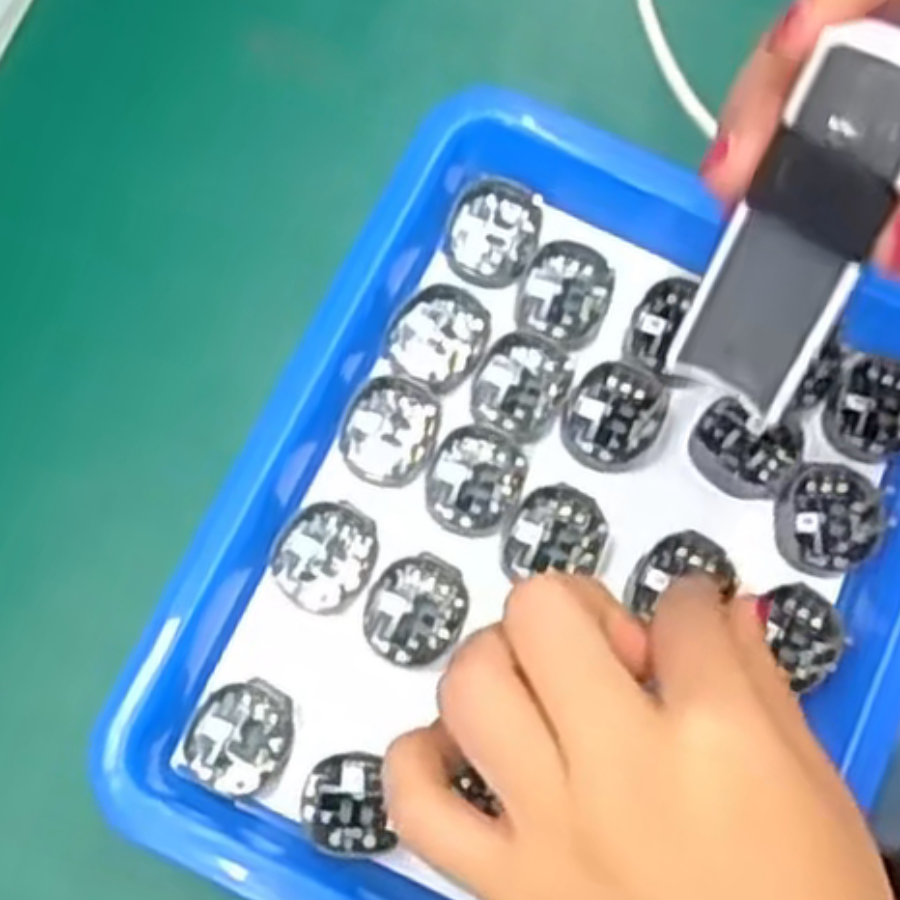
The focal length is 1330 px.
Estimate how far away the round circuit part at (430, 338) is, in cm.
36.1
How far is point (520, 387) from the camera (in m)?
0.357
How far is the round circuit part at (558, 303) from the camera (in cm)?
36.5
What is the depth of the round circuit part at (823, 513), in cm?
35.3
